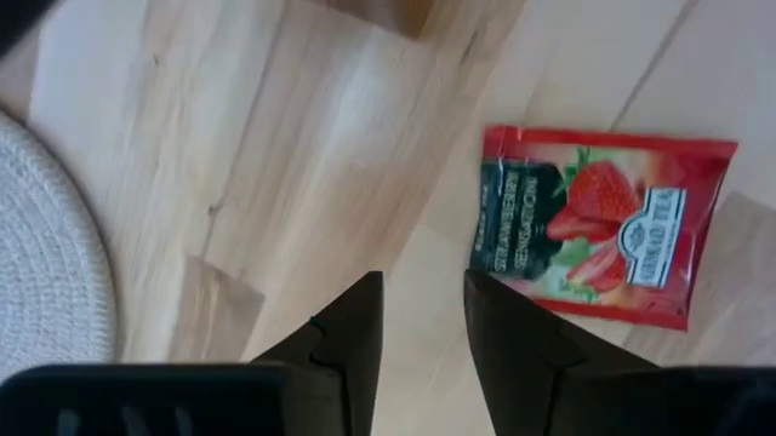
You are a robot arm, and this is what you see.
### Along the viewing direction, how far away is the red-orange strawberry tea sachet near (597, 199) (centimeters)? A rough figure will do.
That's 13 cm.

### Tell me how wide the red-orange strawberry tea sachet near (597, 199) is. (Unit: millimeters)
The red-orange strawberry tea sachet near (597, 199): about 73 mm.

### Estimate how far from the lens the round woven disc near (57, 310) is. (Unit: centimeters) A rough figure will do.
Somewhere near 18 cm.

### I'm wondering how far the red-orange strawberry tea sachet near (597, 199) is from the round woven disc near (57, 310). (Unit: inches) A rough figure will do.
The distance is about 9 in.

